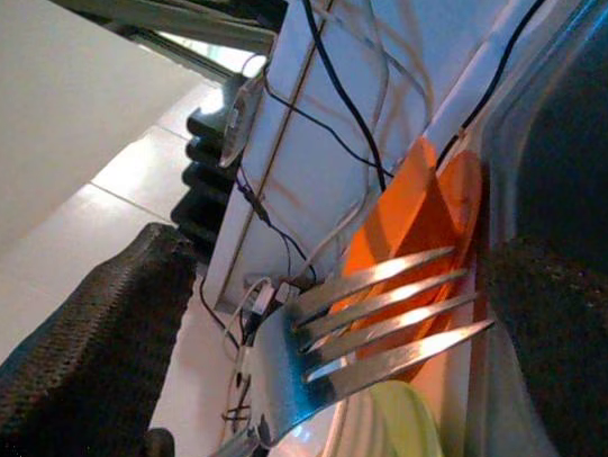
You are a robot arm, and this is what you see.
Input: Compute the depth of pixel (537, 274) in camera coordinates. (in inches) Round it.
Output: approx. 3 inches
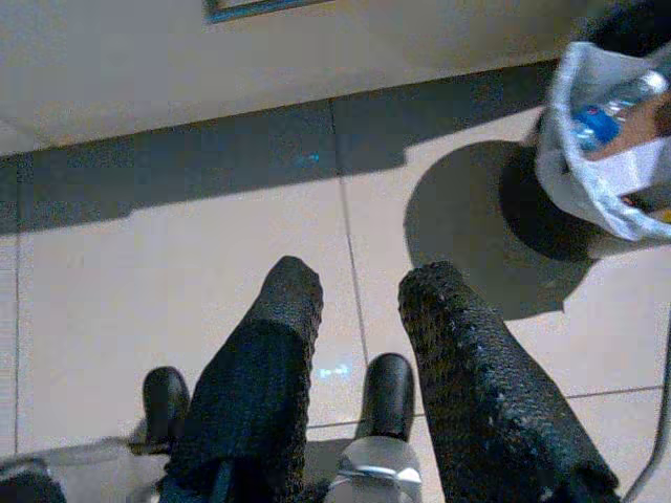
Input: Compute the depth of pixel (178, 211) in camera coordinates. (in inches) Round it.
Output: approx. 28 inches
